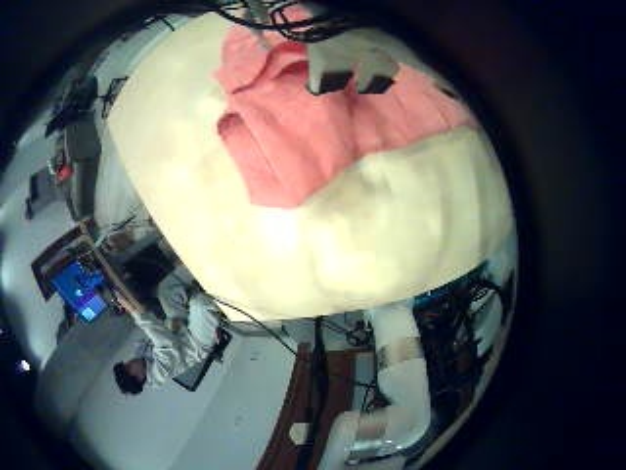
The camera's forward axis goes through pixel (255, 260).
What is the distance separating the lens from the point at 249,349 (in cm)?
170.1

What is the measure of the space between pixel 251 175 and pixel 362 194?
14.3 centimetres

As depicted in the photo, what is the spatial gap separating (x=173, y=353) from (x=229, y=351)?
3.869ft

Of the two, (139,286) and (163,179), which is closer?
(163,179)

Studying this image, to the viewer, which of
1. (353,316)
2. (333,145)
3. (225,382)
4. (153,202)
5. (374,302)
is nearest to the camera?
(333,145)

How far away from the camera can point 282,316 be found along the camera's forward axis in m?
0.341

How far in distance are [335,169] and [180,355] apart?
48.42 inches

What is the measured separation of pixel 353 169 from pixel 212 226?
0.241m

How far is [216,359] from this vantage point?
1061mm

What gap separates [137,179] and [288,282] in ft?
1.387

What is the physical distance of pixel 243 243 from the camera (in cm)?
26.2

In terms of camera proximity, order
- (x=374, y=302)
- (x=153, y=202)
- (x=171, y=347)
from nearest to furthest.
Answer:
(x=374, y=302) < (x=153, y=202) < (x=171, y=347)

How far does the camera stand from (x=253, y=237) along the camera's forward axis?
0.248 metres

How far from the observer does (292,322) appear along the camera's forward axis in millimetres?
621

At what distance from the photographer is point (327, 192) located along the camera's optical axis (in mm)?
169

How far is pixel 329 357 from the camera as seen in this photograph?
118.3 centimetres

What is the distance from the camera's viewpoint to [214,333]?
1.006 meters

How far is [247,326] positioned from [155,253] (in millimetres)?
1532

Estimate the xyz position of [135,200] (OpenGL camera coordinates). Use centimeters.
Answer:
(-146.7, 73.4, -139.6)

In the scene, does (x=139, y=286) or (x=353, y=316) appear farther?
(x=139, y=286)

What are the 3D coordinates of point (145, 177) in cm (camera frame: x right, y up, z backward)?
(-24.8, 18.8, -25.2)

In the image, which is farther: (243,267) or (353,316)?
(353,316)

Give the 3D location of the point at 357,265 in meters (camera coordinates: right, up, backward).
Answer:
(0.163, -0.008, -0.207)
